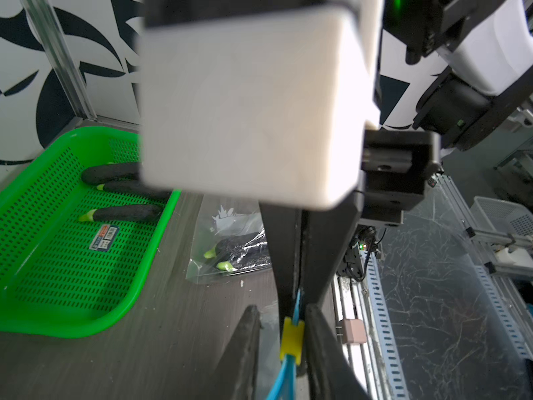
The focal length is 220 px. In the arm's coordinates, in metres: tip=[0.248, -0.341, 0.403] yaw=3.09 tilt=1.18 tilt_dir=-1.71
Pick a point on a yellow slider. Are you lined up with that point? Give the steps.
Yellow slider: at (291, 340)
Going straight down, the gripper lands at: (278, 319)
Offset right in the image ≈ 0.006 m
Offset up in the image ≈ -0.008 m
Image right, in the arm's axes = (cos(yaw), sin(yaw)) = (cos(3.09), sin(3.09)) = (-0.999, 0.052)
Image up, in the arm's axes = (-sin(yaw), cos(yaw)) = (-0.052, -0.999)
Move = offset right * image right + offset up * image up = 0.006 * (-0.999, 0.052) + (-0.008) * (-0.052, -0.999) = (-0.006, 0.008) m
New position = tip + move = (0.248, -0.341) + (-0.006, 0.008) = (0.242, -0.333) m
Length of the move = sqrt((-0.006)^2 + 0.008^2) = 0.010 m
Lined up (within 0.02 m)? 0.010 < 0.02, so yes
